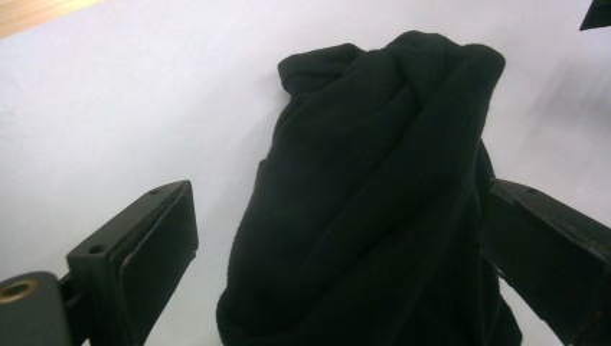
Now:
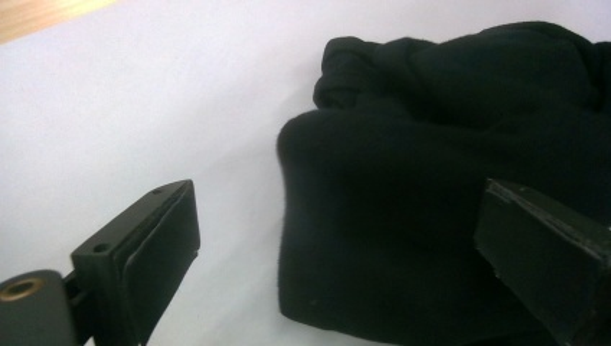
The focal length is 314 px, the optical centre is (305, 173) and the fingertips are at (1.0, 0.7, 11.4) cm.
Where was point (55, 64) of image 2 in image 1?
[57, 57]
